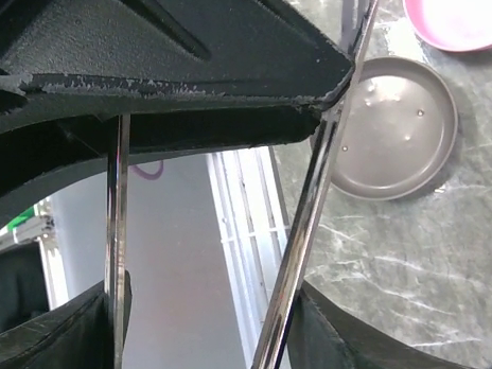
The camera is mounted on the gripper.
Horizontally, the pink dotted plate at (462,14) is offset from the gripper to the right.
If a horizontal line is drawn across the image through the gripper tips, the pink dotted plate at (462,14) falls above it.
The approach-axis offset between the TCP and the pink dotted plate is 0.239 m.
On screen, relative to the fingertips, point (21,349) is lower.
